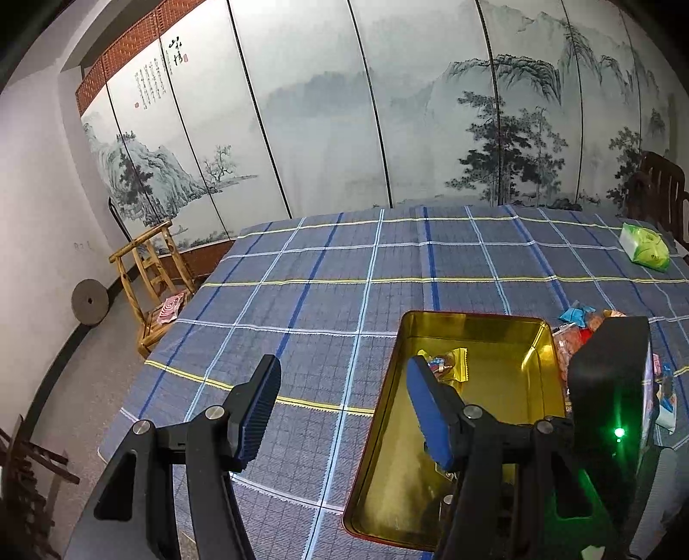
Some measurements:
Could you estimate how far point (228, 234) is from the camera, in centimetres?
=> 147.1 centimetres.
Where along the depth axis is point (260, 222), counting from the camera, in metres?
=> 1.346 metres.
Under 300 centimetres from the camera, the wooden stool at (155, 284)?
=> Yes.
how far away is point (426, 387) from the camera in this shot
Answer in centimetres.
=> 8.8 centimetres.
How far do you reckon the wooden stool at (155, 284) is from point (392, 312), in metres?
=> 1.244 metres.
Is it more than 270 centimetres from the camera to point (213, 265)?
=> No.
